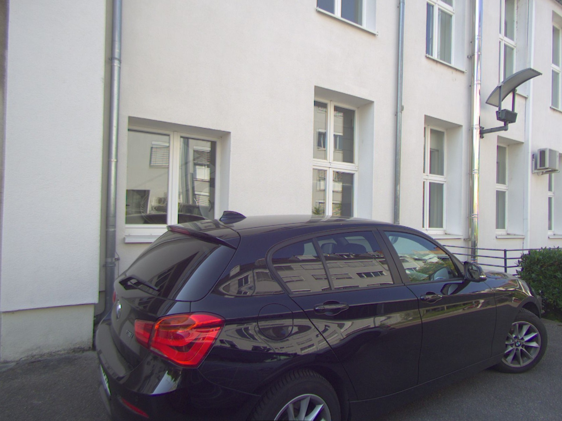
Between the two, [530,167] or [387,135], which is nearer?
[387,135]

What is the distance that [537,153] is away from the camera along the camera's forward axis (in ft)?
30.3

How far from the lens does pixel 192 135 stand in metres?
5.02

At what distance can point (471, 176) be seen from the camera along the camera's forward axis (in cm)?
762

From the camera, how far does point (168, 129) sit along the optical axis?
4.81 m

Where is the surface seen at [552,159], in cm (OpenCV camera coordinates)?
(737, -134, 937)

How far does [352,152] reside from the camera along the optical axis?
665 cm

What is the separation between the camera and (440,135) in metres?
8.19

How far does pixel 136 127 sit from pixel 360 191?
398cm

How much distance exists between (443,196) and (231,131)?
556cm

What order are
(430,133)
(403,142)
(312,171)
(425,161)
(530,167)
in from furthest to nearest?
(530,167) → (430,133) → (425,161) → (403,142) → (312,171)

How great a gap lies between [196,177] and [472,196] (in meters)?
6.57

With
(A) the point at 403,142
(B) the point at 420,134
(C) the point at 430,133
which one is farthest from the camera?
(C) the point at 430,133

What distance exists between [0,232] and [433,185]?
8.19 metres

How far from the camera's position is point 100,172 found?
4.03 meters

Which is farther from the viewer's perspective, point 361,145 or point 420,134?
point 420,134

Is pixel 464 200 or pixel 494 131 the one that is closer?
pixel 464 200

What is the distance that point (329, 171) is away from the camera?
631 centimetres

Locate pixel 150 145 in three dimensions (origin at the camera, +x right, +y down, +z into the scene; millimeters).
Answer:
(-3145, -1502, 8377)

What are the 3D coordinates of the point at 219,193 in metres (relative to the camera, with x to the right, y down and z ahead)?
(-0.89, -0.24, 5.04)

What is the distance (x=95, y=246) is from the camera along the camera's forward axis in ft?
13.2

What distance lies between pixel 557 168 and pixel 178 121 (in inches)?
467

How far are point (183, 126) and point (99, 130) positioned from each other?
3.63 ft
